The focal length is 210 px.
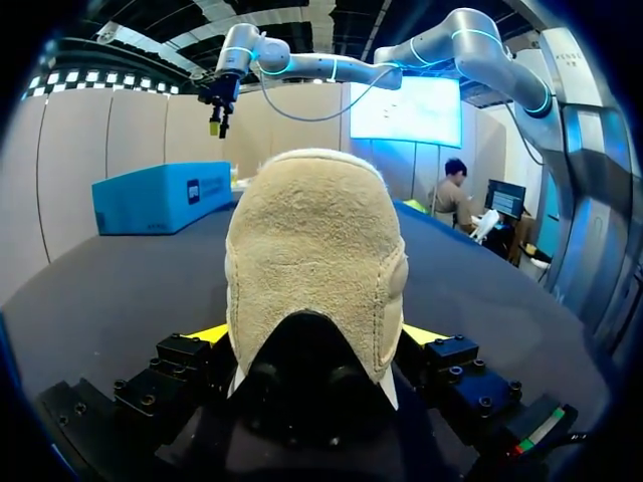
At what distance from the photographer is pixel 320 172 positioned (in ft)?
0.209

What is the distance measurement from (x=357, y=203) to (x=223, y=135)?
0.635 m

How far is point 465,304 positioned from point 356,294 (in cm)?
19.0

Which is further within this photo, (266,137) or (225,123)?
(266,137)

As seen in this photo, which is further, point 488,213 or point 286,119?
point 286,119

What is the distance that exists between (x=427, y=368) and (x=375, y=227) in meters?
0.058

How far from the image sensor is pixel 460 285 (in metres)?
0.218

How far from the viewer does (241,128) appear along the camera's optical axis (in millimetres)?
2207

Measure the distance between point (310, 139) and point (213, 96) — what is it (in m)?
1.902

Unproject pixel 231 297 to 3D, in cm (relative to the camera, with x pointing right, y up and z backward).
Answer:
(-3.1, -1.8, -6.9)

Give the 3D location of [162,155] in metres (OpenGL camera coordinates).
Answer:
(-1.814, 1.050, -1.789)

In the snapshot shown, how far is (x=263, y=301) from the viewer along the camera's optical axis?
2.58 inches

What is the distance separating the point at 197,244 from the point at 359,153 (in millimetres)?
2119

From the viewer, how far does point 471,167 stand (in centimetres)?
185.4

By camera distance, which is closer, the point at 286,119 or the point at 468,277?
the point at 468,277

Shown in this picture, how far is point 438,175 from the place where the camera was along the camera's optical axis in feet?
5.307

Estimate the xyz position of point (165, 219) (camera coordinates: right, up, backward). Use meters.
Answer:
(-0.303, 0.052, -0.336)

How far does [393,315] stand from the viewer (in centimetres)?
6.8

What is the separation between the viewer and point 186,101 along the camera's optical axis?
1.725 metres

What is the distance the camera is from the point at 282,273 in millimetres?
66

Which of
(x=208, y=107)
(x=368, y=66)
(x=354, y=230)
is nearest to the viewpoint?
(x=354, y=230)

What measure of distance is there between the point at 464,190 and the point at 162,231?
8.620ft

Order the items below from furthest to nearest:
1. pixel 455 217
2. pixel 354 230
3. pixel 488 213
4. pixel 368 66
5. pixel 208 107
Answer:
pixel 208 107 → pixel 455 217 → pixel 488 213 → pixel 368 66 → pixel 354 230
